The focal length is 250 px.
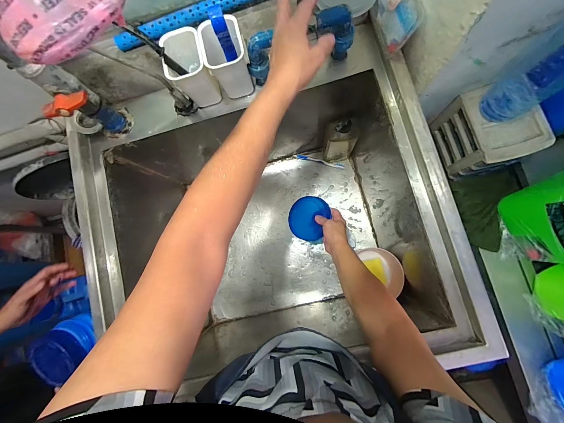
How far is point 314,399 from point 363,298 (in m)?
0.23

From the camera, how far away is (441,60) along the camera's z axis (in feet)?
1.34

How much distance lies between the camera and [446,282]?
0.45 meters

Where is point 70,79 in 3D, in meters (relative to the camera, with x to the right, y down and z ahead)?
(-0.375, -0.233, 0.443)

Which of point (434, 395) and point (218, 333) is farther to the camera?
point (218, 333)

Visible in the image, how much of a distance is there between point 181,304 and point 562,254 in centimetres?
71.8

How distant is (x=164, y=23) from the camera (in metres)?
0.47

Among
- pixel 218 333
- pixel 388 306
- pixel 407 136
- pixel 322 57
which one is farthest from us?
pixel 218 333

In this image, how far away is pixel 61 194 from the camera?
0.85 meters

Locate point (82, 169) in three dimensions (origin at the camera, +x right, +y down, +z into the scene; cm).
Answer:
(-42.5, -8.9, 53.3)

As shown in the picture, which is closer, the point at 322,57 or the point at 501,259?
the point at 322,57

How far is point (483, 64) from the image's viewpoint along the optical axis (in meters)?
0.45

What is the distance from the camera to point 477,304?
16.40 inches

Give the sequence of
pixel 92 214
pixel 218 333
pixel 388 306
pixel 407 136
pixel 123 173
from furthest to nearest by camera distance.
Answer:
pixel 218 333 → pixel 123 173 → pixel 92 214 → pixel 407 136 → pixel 388 306

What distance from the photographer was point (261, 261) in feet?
2.94

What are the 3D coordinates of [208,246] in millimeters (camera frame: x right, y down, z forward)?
(-82, 40, 281)

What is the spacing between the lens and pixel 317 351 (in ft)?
1.12

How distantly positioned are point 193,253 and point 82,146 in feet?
1.63

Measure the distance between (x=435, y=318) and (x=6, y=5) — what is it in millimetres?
644

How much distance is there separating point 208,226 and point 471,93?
24.66 inches

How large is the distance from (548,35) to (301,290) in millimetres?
804

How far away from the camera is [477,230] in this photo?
0.66 meters

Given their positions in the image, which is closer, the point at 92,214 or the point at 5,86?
the point at 92,214
